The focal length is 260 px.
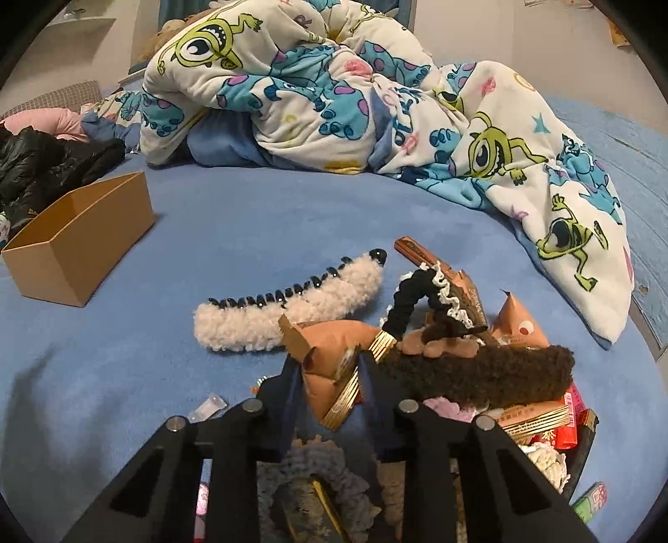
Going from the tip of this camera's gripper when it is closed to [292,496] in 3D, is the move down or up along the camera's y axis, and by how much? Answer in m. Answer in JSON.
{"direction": "down", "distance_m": 0.051}

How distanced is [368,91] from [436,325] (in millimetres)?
506

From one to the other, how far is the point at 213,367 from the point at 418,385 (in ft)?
0.39

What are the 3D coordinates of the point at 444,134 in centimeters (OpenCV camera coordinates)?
(23.8, -31.9, 42.3)

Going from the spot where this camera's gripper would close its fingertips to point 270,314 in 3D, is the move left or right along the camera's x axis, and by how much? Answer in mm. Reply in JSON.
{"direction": "left", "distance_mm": 35}

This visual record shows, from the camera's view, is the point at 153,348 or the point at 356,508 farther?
the point at 153,348

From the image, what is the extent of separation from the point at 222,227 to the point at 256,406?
0.26 m

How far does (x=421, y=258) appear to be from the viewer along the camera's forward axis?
0.780ft

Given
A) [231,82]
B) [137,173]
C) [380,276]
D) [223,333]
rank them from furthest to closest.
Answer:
[231,82]
[137,173]
[380,276]
[223,333]

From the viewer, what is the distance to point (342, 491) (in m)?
0.09

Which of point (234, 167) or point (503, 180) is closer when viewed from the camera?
point (503, 180)

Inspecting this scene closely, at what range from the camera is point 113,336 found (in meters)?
0.15

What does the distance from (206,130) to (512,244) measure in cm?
64.2

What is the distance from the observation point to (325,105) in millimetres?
404

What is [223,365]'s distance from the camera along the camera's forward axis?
0.15 meters

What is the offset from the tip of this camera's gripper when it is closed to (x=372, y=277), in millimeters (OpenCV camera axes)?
(26, -43, 31)

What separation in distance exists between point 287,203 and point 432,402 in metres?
0.31

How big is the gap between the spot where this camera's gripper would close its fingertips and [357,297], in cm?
4.4

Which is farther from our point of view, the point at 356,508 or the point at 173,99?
the point at 173,99

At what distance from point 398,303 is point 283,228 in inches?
7.11

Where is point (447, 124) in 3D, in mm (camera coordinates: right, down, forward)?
(253, -351, 426)

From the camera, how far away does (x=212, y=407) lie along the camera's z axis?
12.1cm

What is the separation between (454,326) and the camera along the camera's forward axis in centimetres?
11.7

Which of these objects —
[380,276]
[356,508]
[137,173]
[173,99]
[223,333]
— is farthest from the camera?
[173,99]

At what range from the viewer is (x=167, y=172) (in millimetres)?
508

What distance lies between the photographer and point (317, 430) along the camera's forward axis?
0.393ft

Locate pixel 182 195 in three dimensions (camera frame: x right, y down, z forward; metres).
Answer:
(-0.255, -0.160, 0.372)
